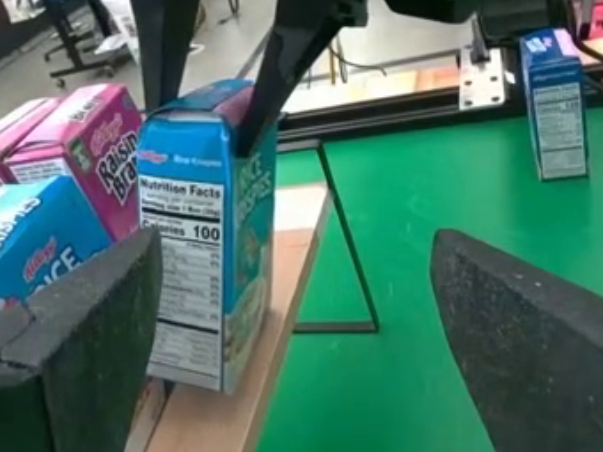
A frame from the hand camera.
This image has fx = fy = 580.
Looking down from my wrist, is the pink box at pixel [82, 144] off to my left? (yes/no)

Yes

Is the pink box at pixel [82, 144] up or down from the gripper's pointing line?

Down

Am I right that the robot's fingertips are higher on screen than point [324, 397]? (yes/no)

Yes

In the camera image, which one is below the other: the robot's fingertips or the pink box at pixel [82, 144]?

The robot's fingertips

